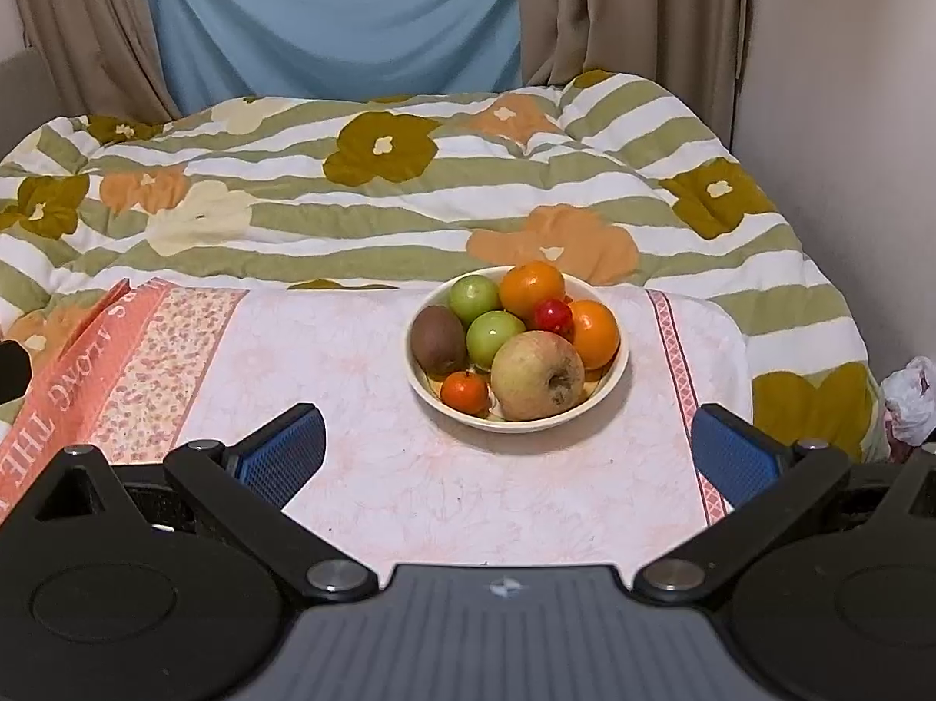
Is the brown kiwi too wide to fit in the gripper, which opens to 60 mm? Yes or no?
No.

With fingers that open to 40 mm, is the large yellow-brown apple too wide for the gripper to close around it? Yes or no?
Yes.

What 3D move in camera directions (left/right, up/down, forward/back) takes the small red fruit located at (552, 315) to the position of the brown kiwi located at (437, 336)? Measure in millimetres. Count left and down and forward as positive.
(97, 20, 28)

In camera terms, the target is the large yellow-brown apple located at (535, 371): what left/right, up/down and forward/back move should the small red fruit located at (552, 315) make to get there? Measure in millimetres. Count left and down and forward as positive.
(17, 38, -44)

